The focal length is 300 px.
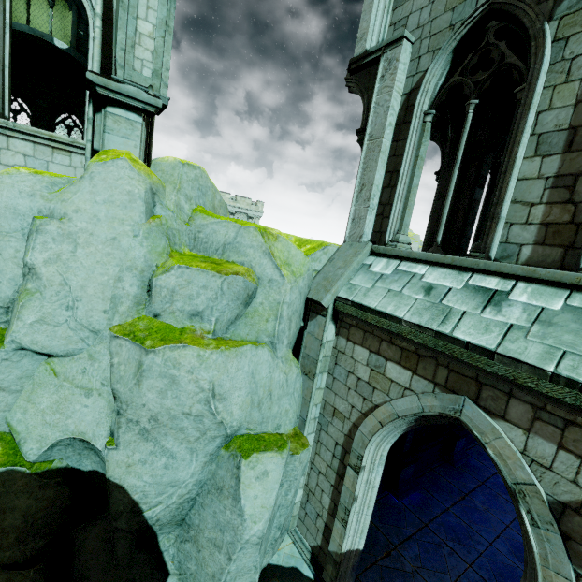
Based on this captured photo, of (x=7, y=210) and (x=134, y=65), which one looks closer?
(x=7, y=210)

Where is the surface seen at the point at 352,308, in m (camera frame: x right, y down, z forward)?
(1.28, 0.36, 6.26)

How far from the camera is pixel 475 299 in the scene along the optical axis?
475 cm

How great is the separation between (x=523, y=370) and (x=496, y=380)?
0.48 meters

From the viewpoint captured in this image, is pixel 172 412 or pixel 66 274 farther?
pixel 66 274

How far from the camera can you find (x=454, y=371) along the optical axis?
4746 millimetres

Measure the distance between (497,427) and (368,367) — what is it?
234cm

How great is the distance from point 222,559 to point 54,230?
6043mm

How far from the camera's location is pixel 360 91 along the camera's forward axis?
7480 millimetres

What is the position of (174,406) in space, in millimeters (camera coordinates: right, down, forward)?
(-1784, 1772, 4563)

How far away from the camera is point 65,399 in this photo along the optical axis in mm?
5060

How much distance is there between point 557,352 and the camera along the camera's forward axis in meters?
3.70

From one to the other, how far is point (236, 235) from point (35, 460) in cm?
519

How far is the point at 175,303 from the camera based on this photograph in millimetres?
5110

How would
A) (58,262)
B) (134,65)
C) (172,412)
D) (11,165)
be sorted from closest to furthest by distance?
(172,412) → (58,262) → (134,65) → (11,165)

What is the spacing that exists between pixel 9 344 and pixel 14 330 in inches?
9.7

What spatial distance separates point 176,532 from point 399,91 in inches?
393

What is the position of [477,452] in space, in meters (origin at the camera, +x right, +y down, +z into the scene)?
(7.74, 6.69, 12.45)

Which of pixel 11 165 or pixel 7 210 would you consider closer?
pixel 7 210

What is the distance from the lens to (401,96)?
660cm

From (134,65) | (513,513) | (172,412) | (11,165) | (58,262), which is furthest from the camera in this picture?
(513,513)

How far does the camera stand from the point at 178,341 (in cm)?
459

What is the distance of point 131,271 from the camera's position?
516 centimetres
